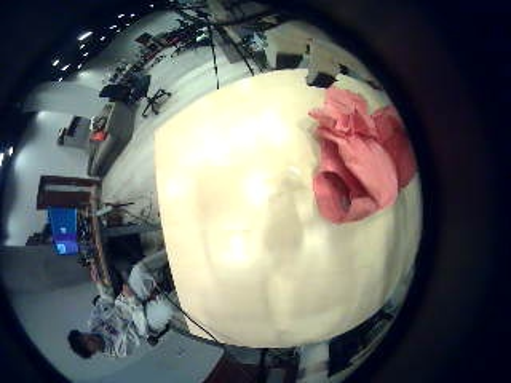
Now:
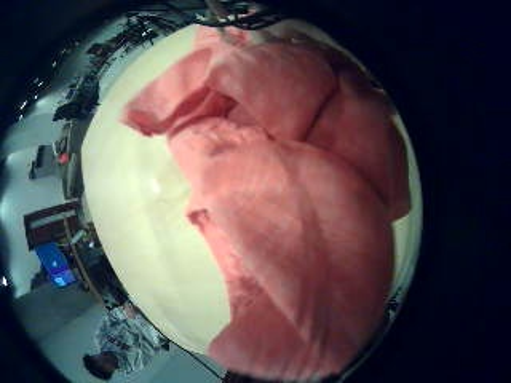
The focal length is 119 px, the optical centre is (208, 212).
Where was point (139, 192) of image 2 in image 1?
[247, 183]
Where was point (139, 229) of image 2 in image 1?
[236, 206]
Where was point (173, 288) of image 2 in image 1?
[247, 253]
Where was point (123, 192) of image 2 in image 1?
[228, 179]
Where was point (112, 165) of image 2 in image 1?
[217, 158]
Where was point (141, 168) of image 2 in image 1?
[252, 169]
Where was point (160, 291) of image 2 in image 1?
[229, 259]
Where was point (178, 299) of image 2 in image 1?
[245, 264]
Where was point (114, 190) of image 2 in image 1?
[214, 176]
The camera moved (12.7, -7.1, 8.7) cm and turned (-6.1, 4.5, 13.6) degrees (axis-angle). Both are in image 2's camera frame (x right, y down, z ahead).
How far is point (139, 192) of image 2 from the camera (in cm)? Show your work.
Match in image 1: (247, 183)
Lens distortion: too large to triangulate
Depth ≈ 13.7 cm
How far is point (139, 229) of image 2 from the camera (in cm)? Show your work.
Match in image 1: (236, 206)
Lens distortion: too large to triangulate
Depth ≈ 15.3 cm
